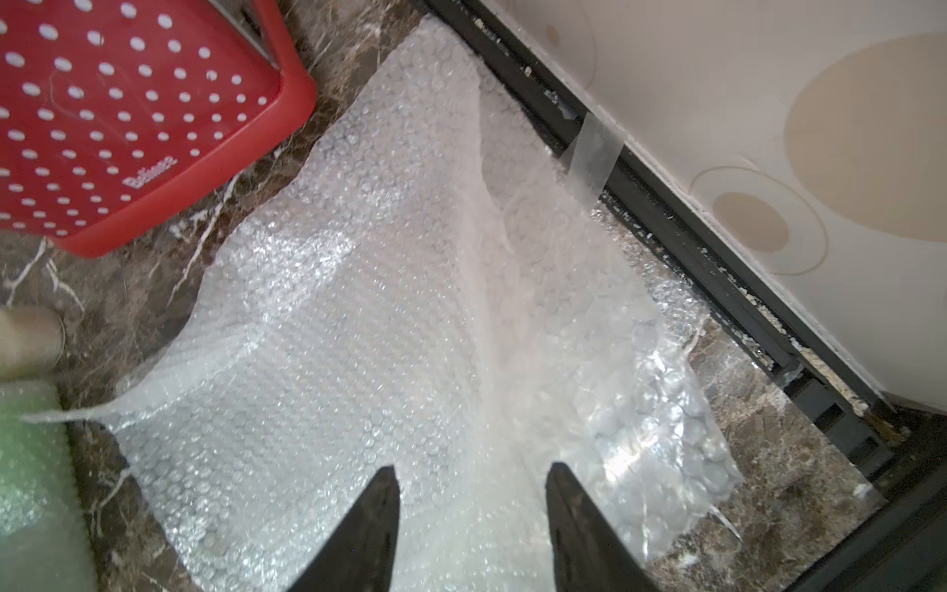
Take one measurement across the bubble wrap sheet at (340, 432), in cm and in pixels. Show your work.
True size ~ 44.7 cm
Endpoints: (177, 550), (609, 239)
Size in pixels = sqrt((609 - 177)**2 + (550 - 239)**2) = 532 px
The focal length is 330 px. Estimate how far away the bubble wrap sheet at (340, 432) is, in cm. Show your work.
Distance from the camera = focal length * true size / size in pixels = 330 * 44.7 / 532 = 27.7 cm
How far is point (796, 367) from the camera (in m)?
0.248
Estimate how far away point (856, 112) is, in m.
0.160
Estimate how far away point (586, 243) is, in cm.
25.8
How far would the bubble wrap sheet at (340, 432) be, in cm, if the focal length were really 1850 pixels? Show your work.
Distance from the camera = focal length * true size / size in pixels = 1850 * 44.7 / 532 = 155.4 cm
